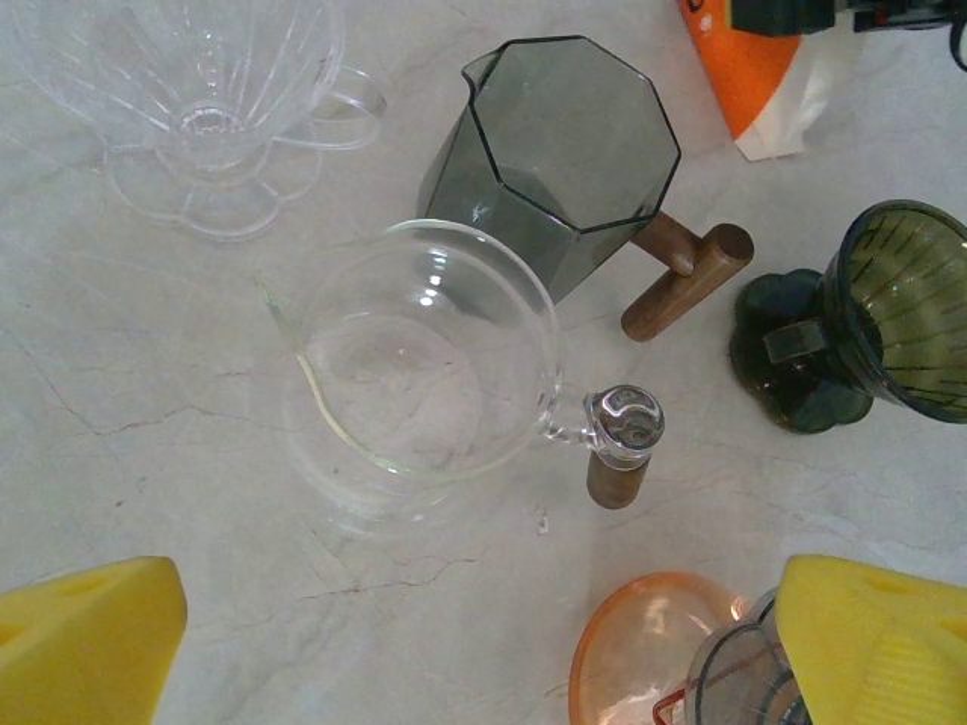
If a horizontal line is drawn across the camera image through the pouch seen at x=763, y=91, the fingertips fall below it.
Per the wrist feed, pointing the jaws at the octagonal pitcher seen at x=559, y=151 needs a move up.
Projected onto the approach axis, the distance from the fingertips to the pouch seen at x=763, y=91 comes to 310 mm.
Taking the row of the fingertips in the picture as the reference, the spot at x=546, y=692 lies below it.
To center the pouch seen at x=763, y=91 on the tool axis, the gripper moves 169 mm right and 65 mm up.
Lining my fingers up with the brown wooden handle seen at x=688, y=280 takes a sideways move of 87 mm right.
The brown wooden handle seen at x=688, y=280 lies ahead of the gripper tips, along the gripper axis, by 166 mm.
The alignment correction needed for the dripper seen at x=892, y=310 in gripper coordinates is 223 mm right and 39 mm down.
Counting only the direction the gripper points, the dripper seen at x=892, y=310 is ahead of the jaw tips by 226 mm.
